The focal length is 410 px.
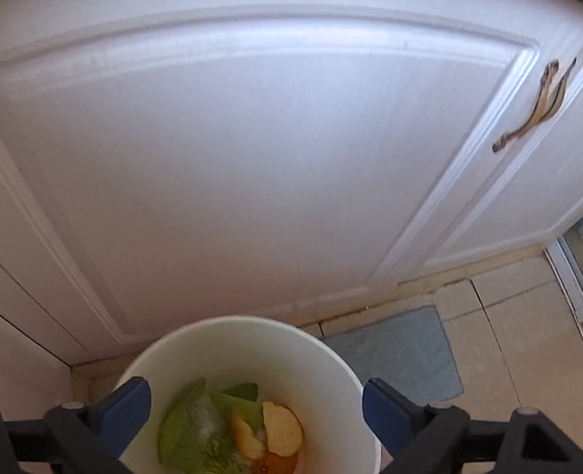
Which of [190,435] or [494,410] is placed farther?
[494,410]

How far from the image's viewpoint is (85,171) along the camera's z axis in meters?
0.281

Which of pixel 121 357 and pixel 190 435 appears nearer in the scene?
pixel 190 435

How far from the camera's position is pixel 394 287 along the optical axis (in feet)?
2.707

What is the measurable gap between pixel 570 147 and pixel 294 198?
465 mm

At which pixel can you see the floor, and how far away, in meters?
(528,357), 0.919 meters

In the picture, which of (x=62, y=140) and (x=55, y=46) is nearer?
(x=55, y=46)

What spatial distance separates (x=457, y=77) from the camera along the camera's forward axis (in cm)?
31.0

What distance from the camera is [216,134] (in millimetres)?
299

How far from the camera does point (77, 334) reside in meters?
0.534

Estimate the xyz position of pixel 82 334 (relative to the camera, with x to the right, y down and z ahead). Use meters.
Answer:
(-0.315, 0.141, 0.541)

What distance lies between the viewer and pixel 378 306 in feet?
2.976

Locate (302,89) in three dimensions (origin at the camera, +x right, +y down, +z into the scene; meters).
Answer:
(0.009, -0.108, 0.284)

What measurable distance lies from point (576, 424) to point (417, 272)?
0.709 meters

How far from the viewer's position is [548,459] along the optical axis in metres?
0.071

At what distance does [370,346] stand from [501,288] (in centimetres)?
44.9

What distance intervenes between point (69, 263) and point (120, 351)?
33.7 cm

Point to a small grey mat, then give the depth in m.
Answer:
(398,351), 0.863 m

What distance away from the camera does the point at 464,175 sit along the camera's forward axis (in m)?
0.469
